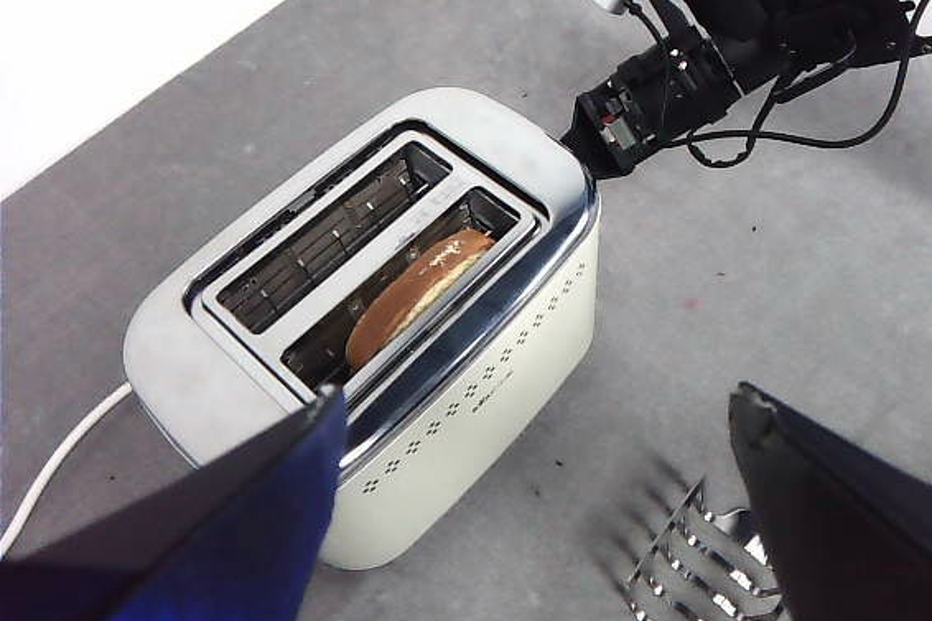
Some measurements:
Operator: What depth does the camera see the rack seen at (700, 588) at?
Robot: 0.468 metres.
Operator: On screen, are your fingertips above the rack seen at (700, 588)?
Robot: Yes.
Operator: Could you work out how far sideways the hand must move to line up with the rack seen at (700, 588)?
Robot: 0.100 metres right.
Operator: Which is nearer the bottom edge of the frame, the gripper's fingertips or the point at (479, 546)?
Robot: The point at (479, 546).
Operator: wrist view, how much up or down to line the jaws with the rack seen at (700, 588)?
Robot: 0.285 metres down.
